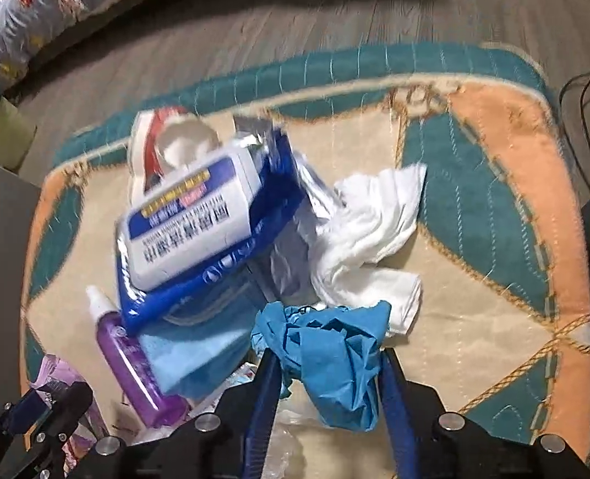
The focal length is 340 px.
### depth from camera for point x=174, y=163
Around 0.215 m.

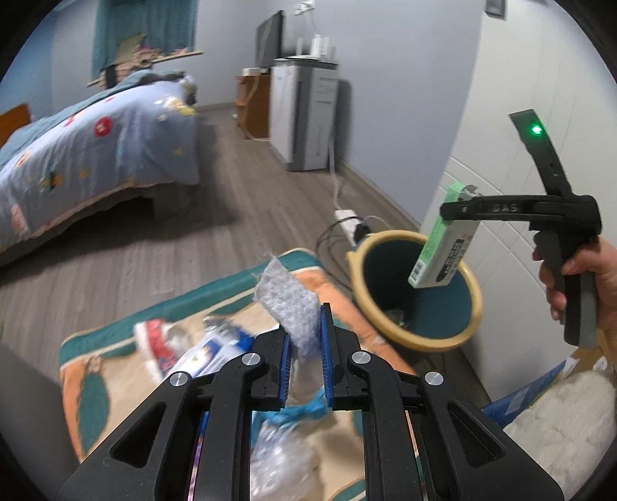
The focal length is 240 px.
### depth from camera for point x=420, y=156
Around 0.733 m.

